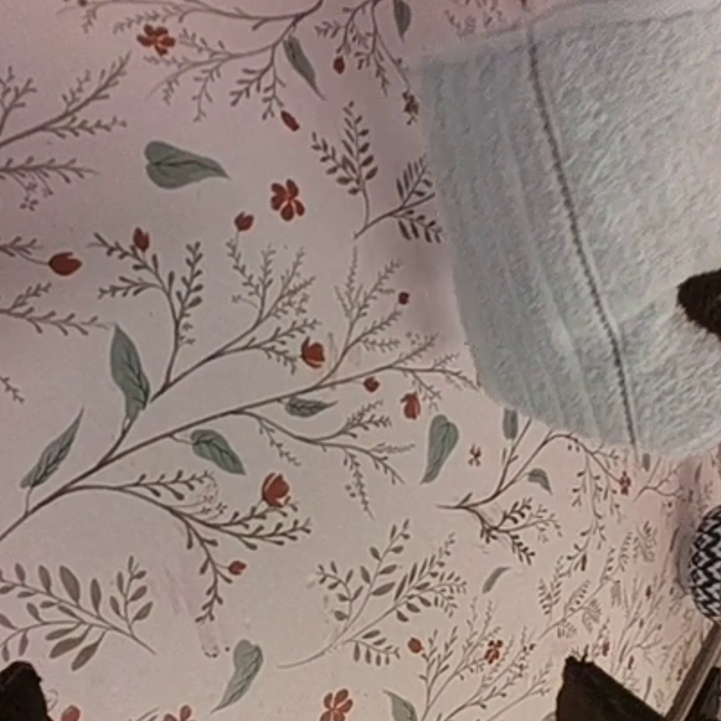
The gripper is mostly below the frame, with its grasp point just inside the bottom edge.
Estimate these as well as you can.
Is the gripper lined up with the towel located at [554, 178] to within 4cm? Reply YES or NO.
Answer:
NO
Would the towel remain out ahead of the end effector after it moves 6cm forward? Reply YES or NO.
Answer:
YES
